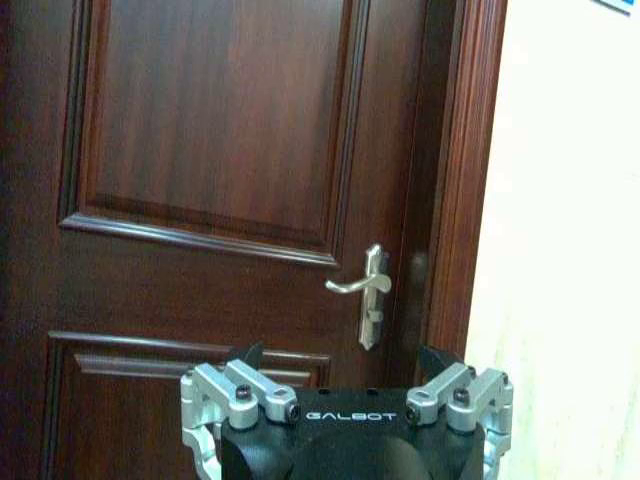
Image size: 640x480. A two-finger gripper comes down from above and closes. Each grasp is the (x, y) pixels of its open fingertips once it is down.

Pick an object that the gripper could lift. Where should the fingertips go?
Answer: [[353, 294], [354, 269]]

